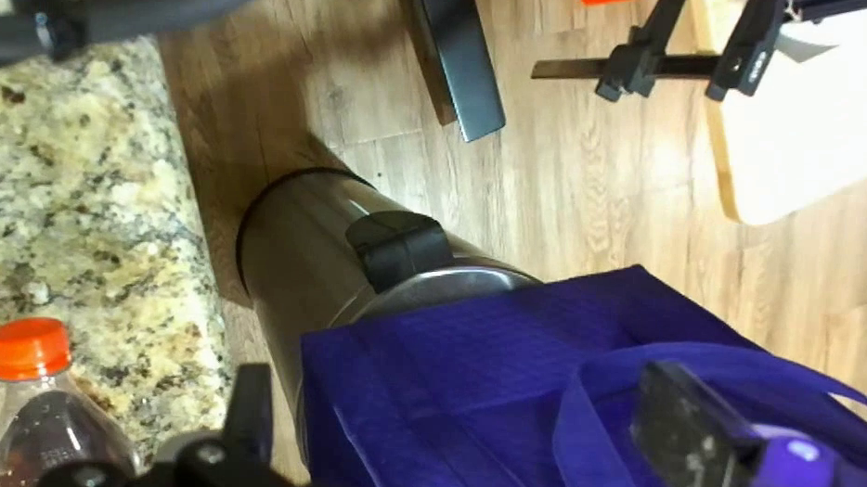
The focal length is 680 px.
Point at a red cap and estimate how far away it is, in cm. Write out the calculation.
Position in the image: (29, 342)
Endpoints: (25, 318), (34, 378)
Apparent size = sqrt((34 - 25)^2 + (378 - 318)^2) = 61 px
True size ≈ 2.6 cm
Depth = focal length * true size / apparent size = 680 * 2.6 / 61 = 29.0 cm
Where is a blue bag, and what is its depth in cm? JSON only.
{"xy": [471, 396], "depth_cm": 47.9}
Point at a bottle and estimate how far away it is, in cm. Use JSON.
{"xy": [54, 430], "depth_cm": 28.9}
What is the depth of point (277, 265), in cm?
90.7
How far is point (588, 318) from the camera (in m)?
0.555
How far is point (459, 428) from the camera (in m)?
0.447
